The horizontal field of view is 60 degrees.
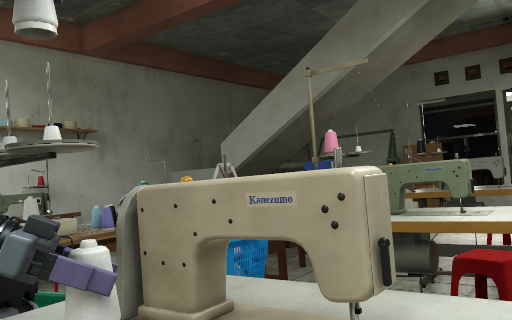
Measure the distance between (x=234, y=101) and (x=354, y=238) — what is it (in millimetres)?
7355

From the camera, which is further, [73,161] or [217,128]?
[217,128]

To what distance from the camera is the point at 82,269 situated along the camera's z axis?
53.1 cm

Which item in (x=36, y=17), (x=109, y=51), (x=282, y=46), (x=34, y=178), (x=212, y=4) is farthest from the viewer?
(x=282, y=46)

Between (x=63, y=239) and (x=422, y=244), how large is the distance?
153.0 centimetres

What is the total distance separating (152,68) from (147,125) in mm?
845

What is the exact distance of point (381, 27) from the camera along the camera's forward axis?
447.9 cm

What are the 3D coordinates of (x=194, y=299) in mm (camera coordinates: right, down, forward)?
(-99, 224, 710)

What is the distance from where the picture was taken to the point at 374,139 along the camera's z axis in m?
7.751

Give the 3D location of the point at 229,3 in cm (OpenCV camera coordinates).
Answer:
(-25.2, -149.0, 421.9)

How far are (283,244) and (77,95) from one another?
11.074ft

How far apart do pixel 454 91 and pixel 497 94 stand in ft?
2.047

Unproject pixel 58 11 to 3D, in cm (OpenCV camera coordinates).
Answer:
(-217.6, -163.6, 488.3)

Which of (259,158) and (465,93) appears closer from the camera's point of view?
(259,158)

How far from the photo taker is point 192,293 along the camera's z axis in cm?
70.9

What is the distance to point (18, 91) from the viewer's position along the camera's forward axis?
4805 mm

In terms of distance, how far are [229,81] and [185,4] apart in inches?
130.84

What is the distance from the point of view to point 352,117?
8218 mm

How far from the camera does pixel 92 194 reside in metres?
5.415

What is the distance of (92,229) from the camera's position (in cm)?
221.6

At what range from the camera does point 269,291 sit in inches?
35.06

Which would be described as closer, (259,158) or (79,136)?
(79,136)

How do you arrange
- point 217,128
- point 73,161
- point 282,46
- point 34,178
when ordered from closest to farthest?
point 34,178
point 73,161
point 282,46
point 217,128
